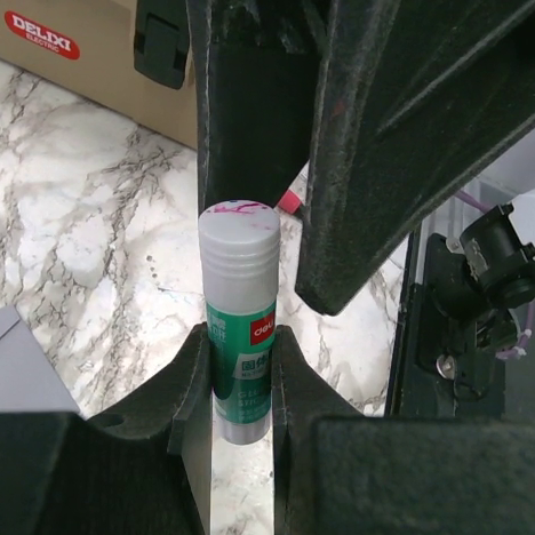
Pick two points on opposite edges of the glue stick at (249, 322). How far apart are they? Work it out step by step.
Real size ≈ 1.8 cm
Edges: (208, 322), (274, 322)
Apparent size = 274 − 208 = 66 px
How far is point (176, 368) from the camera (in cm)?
10.3
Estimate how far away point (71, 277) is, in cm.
41.1
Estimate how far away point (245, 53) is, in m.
0.11
